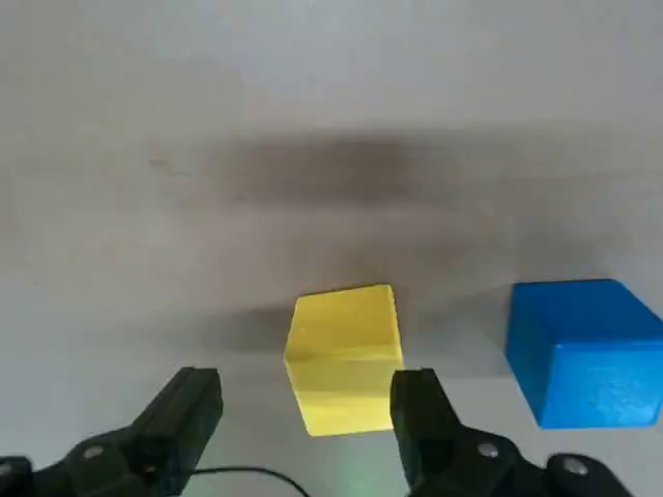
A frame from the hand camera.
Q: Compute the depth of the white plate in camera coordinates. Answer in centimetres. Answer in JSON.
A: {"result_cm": null}
Q: Give a pixel on a blue cube, and its distance along the optical axis in centimetres. Answer in JSON.
A: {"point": [581, 352], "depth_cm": 15.8}
Q: Give a pixel on a yellow cube, and its distance along the optical axis in centimetres. Answer in JSON.
A: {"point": [344, 356], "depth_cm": 16.2}
